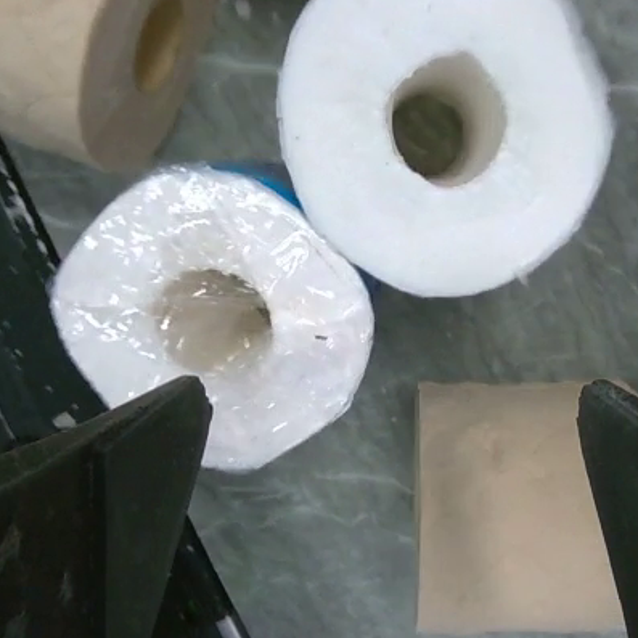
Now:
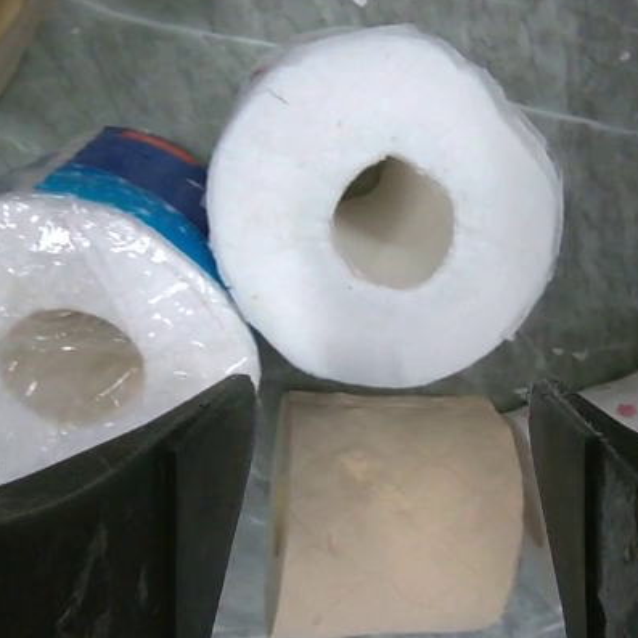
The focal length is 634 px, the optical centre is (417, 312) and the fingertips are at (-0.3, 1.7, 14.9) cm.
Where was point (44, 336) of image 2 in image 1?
[190, 295]
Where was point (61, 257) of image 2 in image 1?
[197, 216]
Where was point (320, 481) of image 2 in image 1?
[449, 451]
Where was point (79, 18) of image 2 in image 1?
[217, 74]
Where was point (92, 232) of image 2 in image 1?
[220, 191]
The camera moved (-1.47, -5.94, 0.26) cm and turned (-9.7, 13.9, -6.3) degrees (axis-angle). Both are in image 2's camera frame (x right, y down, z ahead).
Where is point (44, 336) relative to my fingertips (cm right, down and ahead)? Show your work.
Match in image 1: (190, 295)
Lens distortion: small
With the camera's turn undone = (190, 295) rotated by (9.7, -13.9, 6.3) degrees = (-2, 138)
Shift in y = 138 - 336 = -198 px
Pixels from centre = 138 - 312 = -174 px
Depth = (focal length * move down - pixels from centre * move ahead) / shift = (634 * (-5.94) - (-174) * 0.26) / (-198) = (-3765.96 - (-45.24)) / (-198) = -3720.72 / (-198) = 18.8 cm
Right of the camera = (x - centre x) * depth / focal length = (44 - 417) * 18.8 / 634 = -11.1 cm
Down from the camera = (y - centre y) * depth / focal length = (336 - 312) * 18.8 / 634 = 0.7 cm
Offset = (right, down, depth) - fingertips = (-11.1, 0.7, 18.8) - (-0.3, 1.7, 14.9) = (-10.8, -1.0, 3.9) cm
Would closing now pinch that exact spot? no
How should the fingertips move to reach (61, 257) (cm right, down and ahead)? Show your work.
Match in image 1: (197, 216)
Lens distortion: small
With the camera's turn undone = (197, 216) rotated by (9.7, -13.9, 6.3) degrees = (9, 44)
Shift in y = 44 - 257 = -213 px
Pixels from centre = 44 - 312 = -268 px
Depth = (focal length * move down - pixels from centre * move ahead) / shift = (634 * (-5.94) - (-268) * 0.26) / (-213) = (-3765.96 - (-69.68)) / (-213) = -3696.28 / (-213) = 17.4 cm
Right of the camera = (x - centre x) * depth / focal length = (61 - 417) * 17.4 / 634 = -9.8 cm
Down from the camera = (y - centre y) * depth / focal length = (257 - 312) * 17.4 / 634 = -1.5 cm
Offset = (right, down, depth) - fingertips = (-9.8, -1.5, 17.4) - (-0.3, 1.7, 14.9) = (-9.5, -3.2, 2.5) cm
Would closing now pinch that exact spot? no
